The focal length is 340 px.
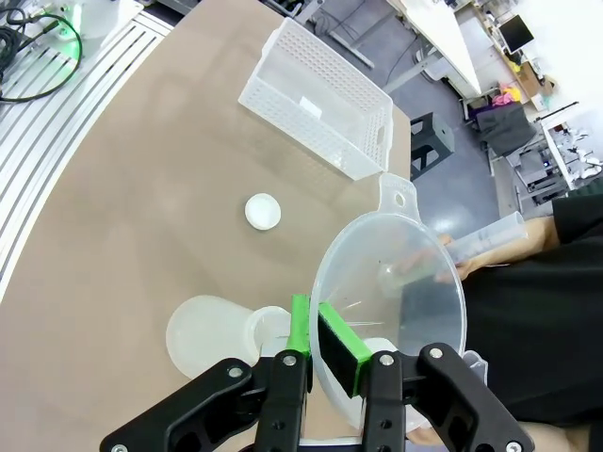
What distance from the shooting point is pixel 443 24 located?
157.8cm

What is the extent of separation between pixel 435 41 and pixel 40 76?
155.0cm

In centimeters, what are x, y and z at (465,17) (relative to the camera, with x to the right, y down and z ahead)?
(183.6, -241.0, 304.6)

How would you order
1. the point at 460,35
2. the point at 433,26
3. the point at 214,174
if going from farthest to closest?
the point at 460,35, the point at 433,26, the point at 214,174

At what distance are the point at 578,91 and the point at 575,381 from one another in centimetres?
477.9

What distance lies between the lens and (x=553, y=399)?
0.387m

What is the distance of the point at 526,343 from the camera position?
0.454 metres

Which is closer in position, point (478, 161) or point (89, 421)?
point (89, 421)

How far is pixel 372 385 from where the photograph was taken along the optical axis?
8.9 cm

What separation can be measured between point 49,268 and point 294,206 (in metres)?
0.362

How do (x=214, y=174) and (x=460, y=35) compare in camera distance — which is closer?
(x=214, y=174)

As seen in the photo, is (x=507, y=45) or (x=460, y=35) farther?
(x=507, y=45)

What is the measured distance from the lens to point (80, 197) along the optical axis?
0.344 m

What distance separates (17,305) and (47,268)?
5.6cm

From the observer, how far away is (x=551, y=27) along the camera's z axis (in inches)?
109.65

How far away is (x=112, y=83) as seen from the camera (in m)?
0.544

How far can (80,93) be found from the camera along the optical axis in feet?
1.635

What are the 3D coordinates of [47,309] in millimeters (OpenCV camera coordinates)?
(-275, 85, 287)

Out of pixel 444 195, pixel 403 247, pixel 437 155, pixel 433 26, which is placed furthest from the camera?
pixel 444 195

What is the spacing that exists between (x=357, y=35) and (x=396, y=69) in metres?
0.494

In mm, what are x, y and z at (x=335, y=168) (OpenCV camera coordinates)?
(59, -114, 622)

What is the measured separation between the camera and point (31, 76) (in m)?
0.440

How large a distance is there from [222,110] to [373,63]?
251.0 centimetres
